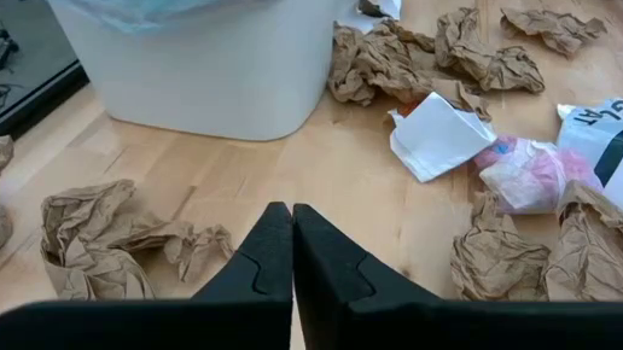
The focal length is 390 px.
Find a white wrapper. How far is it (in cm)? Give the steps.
Pixel: (438, 136)
Opposite edges: (397, 156), (467, 112)
Size in pixels = √((467 - 397)² + (156 - 112)²) = 83 px
Actual size ≈ 4.9 cm
Distance from the camera = focal length · actual size / size in pixels = 390 · 4.9 / 83 = 23.0 cm
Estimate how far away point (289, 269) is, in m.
0.068
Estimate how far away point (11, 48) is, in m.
2.937
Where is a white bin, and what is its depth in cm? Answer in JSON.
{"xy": [197, 56], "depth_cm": 25.7}
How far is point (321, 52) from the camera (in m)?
0.314
